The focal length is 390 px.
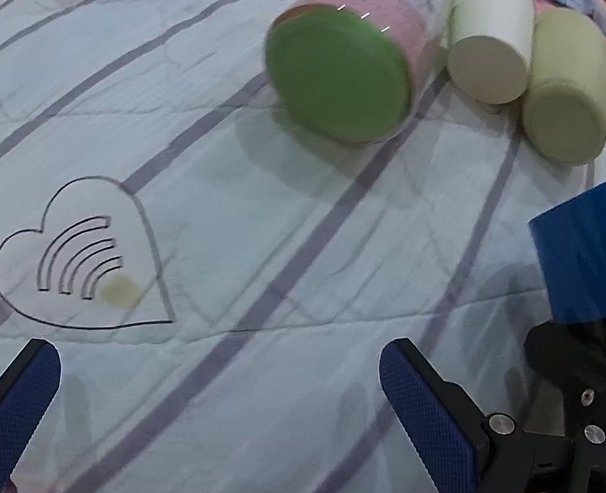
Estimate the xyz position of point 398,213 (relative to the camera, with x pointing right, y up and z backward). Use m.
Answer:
(0.042, 0.014, -0.163)

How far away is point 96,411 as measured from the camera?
4.16 inches

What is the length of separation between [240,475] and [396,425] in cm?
5.8

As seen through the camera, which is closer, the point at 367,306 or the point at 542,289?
the point at 367,306

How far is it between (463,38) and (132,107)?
0.586ft

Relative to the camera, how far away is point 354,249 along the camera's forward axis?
0.151 metres

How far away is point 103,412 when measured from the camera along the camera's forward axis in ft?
0.349

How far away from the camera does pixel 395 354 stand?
0.108m

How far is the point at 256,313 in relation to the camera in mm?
132

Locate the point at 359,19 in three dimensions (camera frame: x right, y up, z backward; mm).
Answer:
(23, 76, -116)

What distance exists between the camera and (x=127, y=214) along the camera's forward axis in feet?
0.433

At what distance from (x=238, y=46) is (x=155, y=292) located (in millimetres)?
133

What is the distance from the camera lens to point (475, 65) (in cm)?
19.3

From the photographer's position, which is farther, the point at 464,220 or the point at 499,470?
the point at 464,220

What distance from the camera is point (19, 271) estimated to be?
113 millimetres

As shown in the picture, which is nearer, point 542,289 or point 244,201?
point 244,201

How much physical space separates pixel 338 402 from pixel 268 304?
43 mm

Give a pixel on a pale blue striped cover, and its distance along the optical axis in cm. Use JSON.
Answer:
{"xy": [226, 383], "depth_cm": 12.0}
